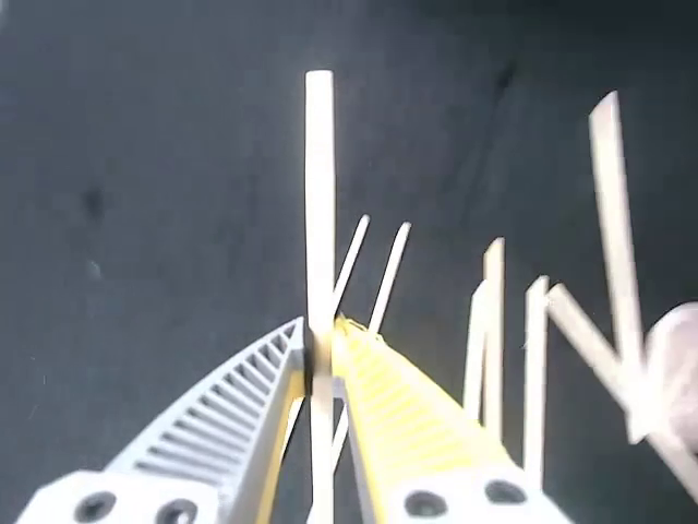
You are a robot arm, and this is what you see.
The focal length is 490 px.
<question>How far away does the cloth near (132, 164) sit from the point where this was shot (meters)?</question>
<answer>The camera is 0.388 meters from the cloth near (132, 164).</answer>
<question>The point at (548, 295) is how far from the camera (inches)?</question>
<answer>I'd estimate 12.5 inches.</answer>
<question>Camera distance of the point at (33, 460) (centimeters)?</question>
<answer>It's roughly 35.9 centimeters from the lens.</answer>
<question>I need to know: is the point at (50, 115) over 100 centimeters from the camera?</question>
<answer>Nope.</answer>
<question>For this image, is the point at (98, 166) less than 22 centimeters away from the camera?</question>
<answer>Nope.</answer>
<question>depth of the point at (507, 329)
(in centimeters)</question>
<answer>I'd say 31.9 centimeters.</answer>
